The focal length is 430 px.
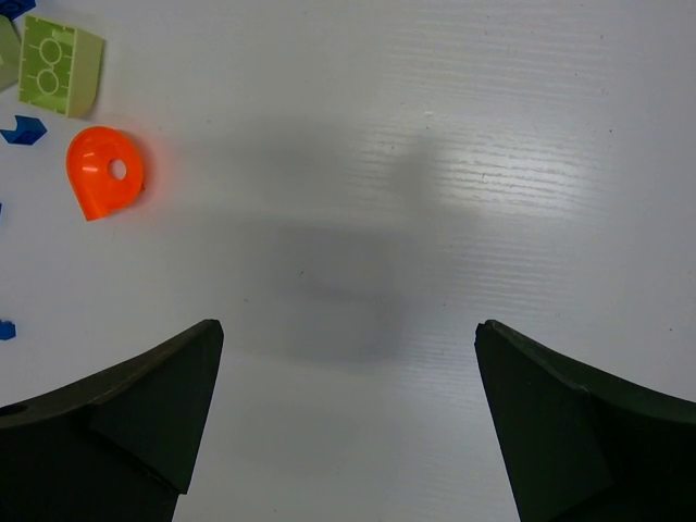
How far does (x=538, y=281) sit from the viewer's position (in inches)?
9.41

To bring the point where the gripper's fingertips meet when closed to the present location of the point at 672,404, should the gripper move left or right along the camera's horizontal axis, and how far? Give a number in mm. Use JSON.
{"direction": "right", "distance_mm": 59}

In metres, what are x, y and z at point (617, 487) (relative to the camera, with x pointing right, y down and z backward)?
(0.044, 0.037, -0.072)

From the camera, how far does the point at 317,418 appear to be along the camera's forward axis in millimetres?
277

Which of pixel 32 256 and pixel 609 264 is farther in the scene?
pixel 32 256

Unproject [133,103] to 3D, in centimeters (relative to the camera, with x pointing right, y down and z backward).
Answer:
(-13.1, -9.6, -25.0)

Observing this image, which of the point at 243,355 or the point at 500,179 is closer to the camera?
the point at 500,179

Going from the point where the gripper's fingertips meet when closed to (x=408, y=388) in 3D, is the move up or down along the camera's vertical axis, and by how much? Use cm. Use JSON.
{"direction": "down", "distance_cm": 5.4}

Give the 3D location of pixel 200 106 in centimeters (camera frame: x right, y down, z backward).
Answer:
(-8.9, -9.2, -24.4)

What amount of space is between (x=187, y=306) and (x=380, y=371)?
0.129 metres

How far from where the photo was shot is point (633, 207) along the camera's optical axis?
22.4 centimetres

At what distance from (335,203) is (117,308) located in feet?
0.532

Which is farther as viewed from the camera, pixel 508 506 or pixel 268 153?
pixel 508 506

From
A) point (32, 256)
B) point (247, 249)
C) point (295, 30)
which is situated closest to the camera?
point (295, 30)

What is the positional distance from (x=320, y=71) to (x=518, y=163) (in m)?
0.118

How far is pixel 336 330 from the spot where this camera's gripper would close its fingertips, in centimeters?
11.5

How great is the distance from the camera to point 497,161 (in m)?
0.229

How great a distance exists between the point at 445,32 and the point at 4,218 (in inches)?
11.66

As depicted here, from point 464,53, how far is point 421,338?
0.158 metres

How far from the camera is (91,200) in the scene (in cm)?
24.7

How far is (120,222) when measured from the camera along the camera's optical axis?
10.50 inches

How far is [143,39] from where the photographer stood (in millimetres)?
241

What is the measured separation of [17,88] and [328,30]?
0.574 feet

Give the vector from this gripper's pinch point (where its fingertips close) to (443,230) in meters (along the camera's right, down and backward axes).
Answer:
(0.052, -0.042, -0.091)

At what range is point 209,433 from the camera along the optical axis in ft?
0.953

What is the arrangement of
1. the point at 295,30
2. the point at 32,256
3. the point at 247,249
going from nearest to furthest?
the point at 295,30
the point at 247,249
the point at 32,256

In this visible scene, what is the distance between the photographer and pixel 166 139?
251 millimetres
